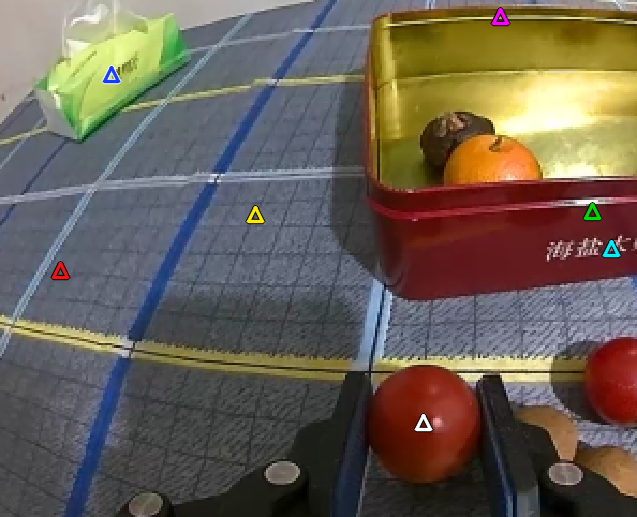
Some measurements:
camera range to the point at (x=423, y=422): 4 in.
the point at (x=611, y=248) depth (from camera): 5 in.
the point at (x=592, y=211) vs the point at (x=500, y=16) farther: The point at (x=500, y=16).
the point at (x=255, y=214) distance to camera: 9 in.
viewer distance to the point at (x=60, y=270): 9 in.
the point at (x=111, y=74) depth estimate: 13 in.
